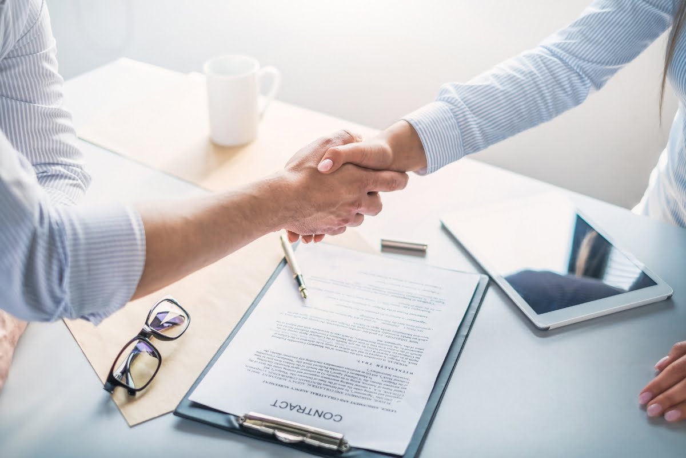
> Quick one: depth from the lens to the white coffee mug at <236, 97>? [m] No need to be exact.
1.14
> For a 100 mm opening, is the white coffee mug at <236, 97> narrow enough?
Yes
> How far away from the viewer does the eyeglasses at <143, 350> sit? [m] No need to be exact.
0.84
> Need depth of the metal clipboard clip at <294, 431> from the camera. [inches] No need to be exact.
30
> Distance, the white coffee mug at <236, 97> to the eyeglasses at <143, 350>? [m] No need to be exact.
0.42
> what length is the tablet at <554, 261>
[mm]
261
